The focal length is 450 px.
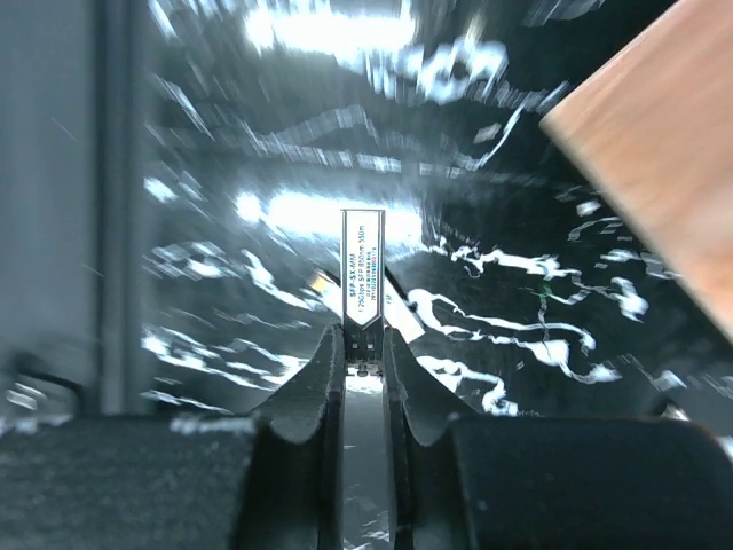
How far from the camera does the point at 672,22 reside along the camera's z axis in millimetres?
201

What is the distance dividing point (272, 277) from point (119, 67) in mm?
163

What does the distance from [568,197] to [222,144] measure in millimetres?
200

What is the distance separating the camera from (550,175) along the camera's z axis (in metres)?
0.234

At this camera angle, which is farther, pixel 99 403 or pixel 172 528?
pixel 99 403

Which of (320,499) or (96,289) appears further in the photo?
(96,289)

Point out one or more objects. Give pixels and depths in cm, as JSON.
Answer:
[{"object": "plug", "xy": [364, 281], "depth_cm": 13.8}]

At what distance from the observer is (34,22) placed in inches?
11.01

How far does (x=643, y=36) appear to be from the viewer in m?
0.204

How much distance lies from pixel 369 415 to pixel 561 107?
0.203 meters

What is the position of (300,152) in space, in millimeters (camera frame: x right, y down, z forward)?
(-41, -74, 261)

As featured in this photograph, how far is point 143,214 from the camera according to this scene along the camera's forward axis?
291 millimetres

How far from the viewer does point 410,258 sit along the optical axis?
0.258 metres

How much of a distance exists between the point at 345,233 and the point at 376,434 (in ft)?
0.608

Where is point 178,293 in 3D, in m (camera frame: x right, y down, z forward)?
(-0.127, 0.009, 0.295)

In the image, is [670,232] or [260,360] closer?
[670,232]

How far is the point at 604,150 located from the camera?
21.6cm

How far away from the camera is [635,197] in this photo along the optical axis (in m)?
0.216
